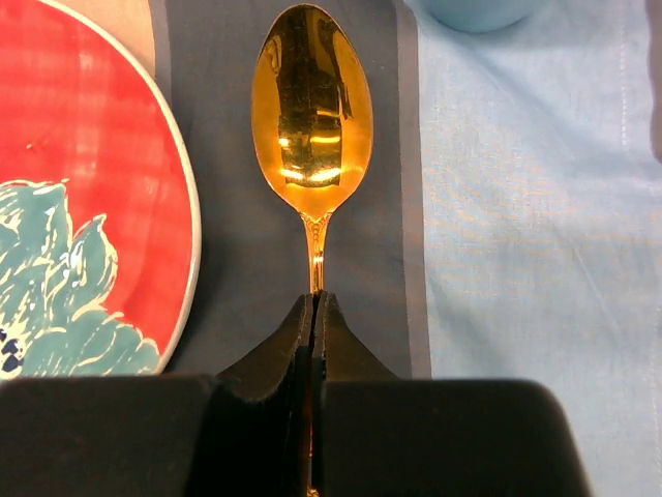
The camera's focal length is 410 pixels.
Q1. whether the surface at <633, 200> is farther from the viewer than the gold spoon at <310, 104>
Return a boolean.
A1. true

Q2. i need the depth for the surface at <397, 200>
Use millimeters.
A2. around 174 mm

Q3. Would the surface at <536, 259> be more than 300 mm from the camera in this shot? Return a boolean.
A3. false

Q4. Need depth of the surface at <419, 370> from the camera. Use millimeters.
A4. around 170 mm

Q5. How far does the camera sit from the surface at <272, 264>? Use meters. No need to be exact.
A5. around 0.17 m

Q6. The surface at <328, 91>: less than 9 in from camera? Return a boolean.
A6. true

